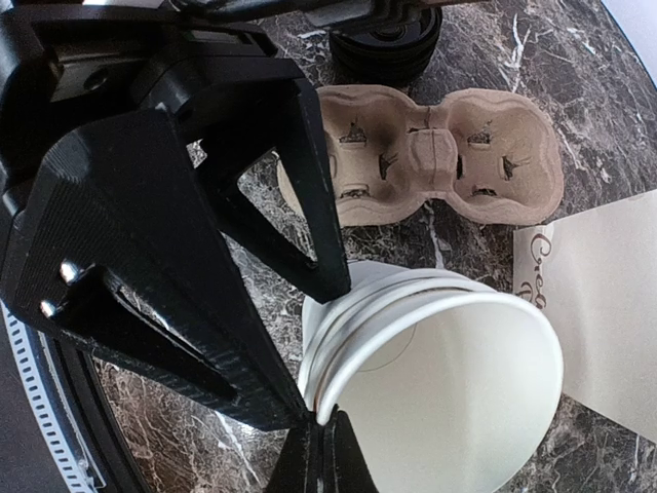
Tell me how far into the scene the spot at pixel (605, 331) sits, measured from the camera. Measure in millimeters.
That's 139 millimeters.
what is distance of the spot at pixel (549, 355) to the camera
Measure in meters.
I'd say 0.097 meters.
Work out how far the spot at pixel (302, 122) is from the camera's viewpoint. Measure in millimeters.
The camera is 104 millimeters from the spot at pixel (302, 122).
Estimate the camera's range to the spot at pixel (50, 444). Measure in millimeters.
Its depth is about 273 millimeters.
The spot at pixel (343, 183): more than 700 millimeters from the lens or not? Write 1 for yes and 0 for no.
0
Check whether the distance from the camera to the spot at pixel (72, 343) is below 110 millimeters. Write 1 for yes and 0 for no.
1
